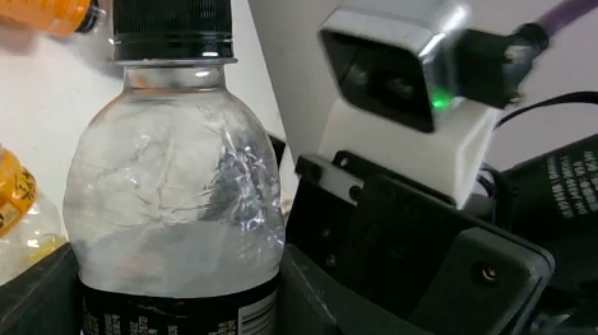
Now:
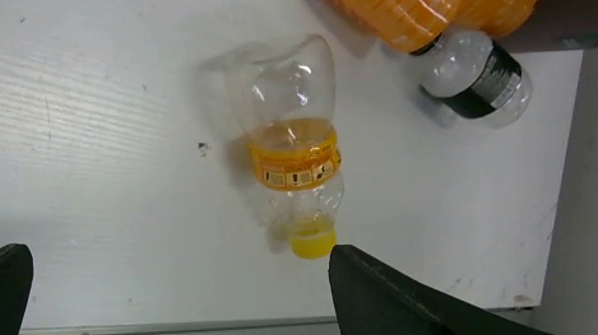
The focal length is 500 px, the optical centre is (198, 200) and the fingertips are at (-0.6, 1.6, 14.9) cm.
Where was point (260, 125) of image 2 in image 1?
out of view
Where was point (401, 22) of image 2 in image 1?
[44, 7]
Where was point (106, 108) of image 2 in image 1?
out of view
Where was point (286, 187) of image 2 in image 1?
out of view
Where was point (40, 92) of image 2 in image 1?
out of view
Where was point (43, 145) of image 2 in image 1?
out of view
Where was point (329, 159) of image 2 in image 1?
[6, 202]
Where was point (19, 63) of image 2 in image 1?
out of view
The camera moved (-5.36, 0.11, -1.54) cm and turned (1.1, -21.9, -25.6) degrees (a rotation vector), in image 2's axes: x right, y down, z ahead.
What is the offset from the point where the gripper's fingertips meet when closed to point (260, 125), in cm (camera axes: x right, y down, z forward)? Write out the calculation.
Same point in image 1: out of view, so can't triangulate
Depth by eye ≈ 31.8 cm
Right of the camera = (x - centre x) * depth / focal length = (260 - 198) * 31.8 / 500 = 3.9 cm
Down from the camera = (y - centre y) * depth / focal length = (125 - 200) * 31.8 / 500 = -4.8 cm
From the fingertips = (right, down, depth) - fingertips = (3.9, -4.8, 31.8) - (-0.6, 1.6, 14.9) = (4.5, -6.4, 16.9) cm
Is that point where the fingertips would close? no
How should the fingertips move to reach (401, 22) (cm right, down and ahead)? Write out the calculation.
Same point in image 1: (44, 7)
Lens distortion: small
Corrected for the turn = (44, 7) rotated by (-1.1, 21.9, 25.6) degrees = (328, 15)
Shift in x = 328 - 401 = -73 px
Pixels from centre = 328 - 198 = 130 px
Depth = (focal length * move right - pixels from centre * move ahead) / shift = (500 * (-5.36) - 130 * (-1.54)) / (-73) = (-2680 - (-200.2)) / (-73) = -2479.8 / (-73) = 34.0 cm
Right of the camera = (x - centre x) * depth / focal length = (401 - 198) * 34.0 / 500 = 13.8 cm
Down from the camera = (y - centre y) * depth / focal length = (22 - 200) * 34.0 / 500 = -12.1 cm
From the fingertips = (right, down, depth) - fingertips = (13.8, -12.1, 34.0) - (-0.6, 1.6, 14.9) = (14.4, -13.7, 19.1) cm
Is that point where the fingertips would close? no
